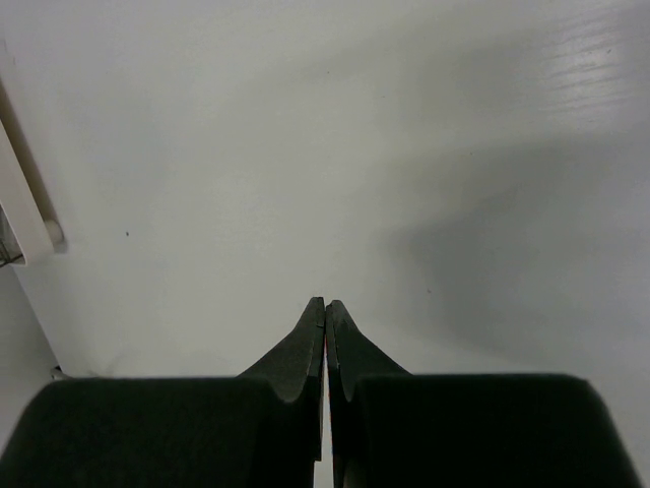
<question>Depth reading at the spot at pixel (407,250)? Reply in plain English.</question>
<answer>I'd say 21.2 centimeters.</answer>
<question>What's the straight distance from the spot at pixel (174,308) over to the spot at pixel (407,250)? Reply in plain English.</question>
<answer>About 27.2 centimeters.</answer>
<question>Which is nearer in depth, the spot at pixel (174,308) or the spot at pixel (618,348)? Reply in plain English.</question>
<answer>The spot at pixel (618,348) sits closer.</answer>
<question>Work out how far the spot at pixel (431,112) is from the spot at pixel (575,188). Reply in plain English.</question>
<answer>Straight line: 6.8 centimeters.</answer>
<question>How much distance lies between the spot at pixel (302,143) and the spot at pixel (240,165), point to point? Reply in plain English.</question>
<answer>I get 5.7 centimeters.</answer>
<question>What depth does the camera see the spot at pixel (302,143) at? Reply in plain English.</question>
<answer>I'd say 22.9 centimeters.</answer>
<question>Ranking the spot at pixel (575,188) and the spot at pixel (240,165) by distance from the camera, which comes out farther? Reply in plain English.</question>
<answer>I think the spot at pixel (240,165).</answer>
